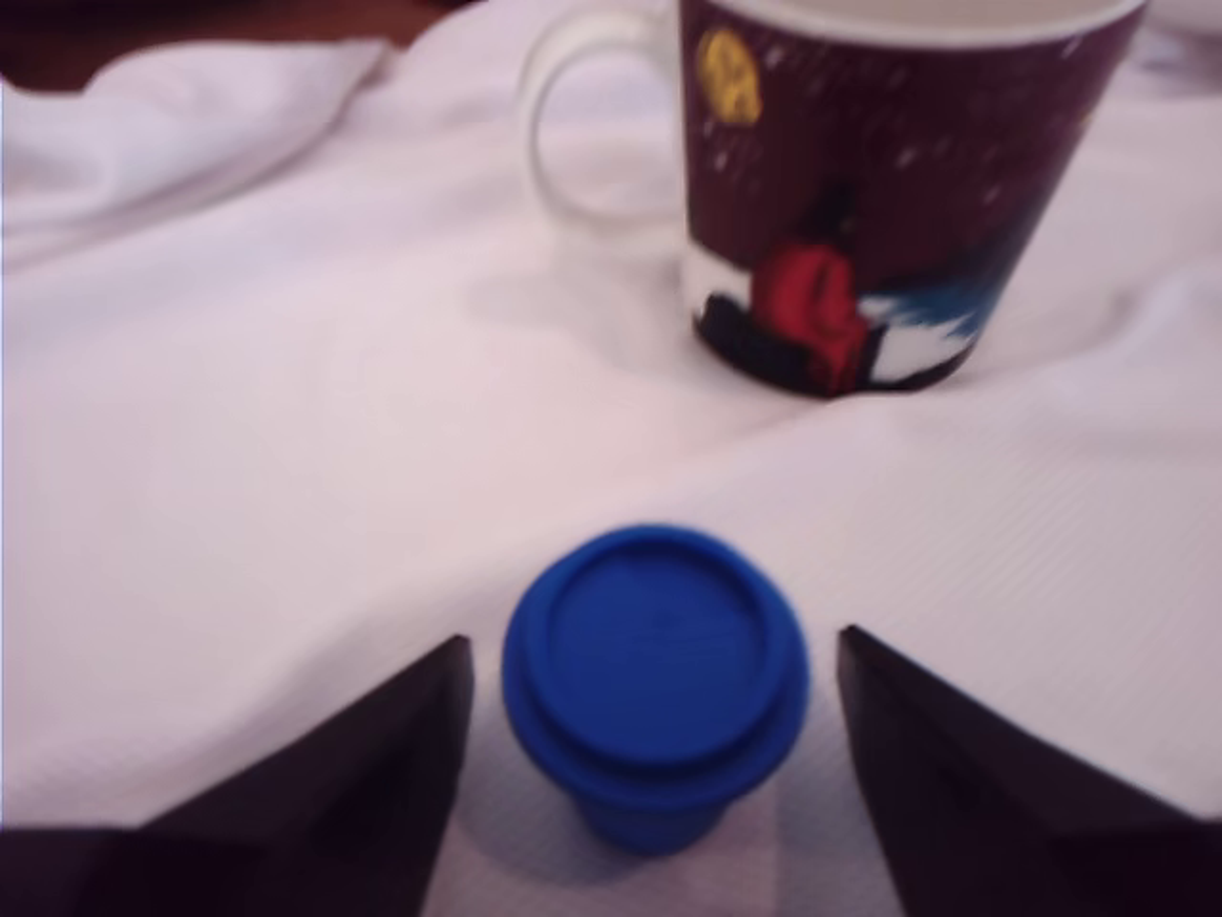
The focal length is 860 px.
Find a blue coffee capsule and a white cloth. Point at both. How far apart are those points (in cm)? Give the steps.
Blue coffee capsule: at (653, 673), depth ≈ 10.1 cm
White cloth: at (285, 478), depth ≈ 16.7 cm
Difference across the image ≈ 7.1 cm
Depth difference = 16.7 - 10.1 = 6.6 cm
Total distance = √(difference across the image² + depth difference²) = √(7.1² + 6.6²) = 9.7 cm
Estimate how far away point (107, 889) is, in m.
0.057
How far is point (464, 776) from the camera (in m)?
0.131
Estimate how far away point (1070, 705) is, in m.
0.135
